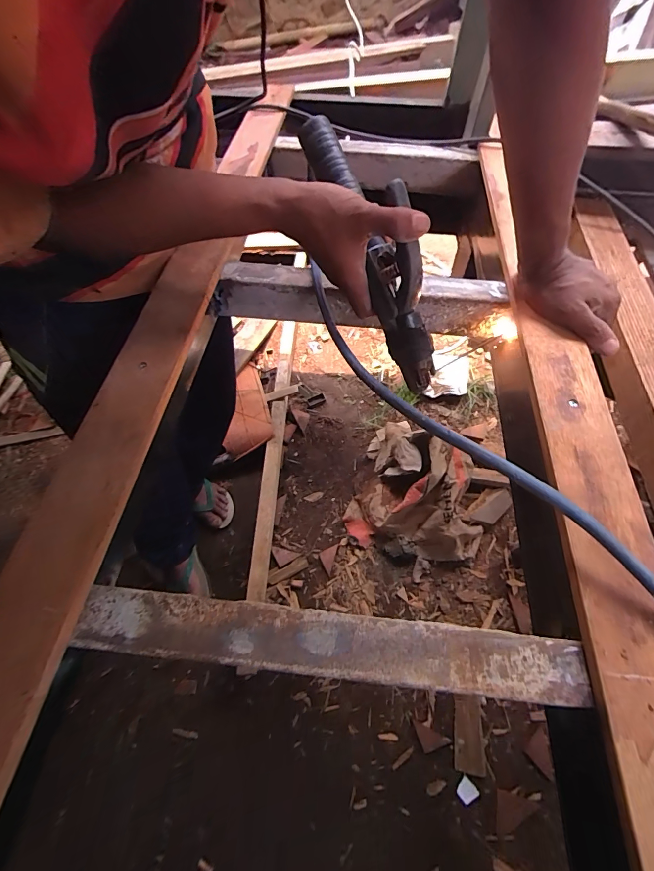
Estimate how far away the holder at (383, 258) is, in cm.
36.2
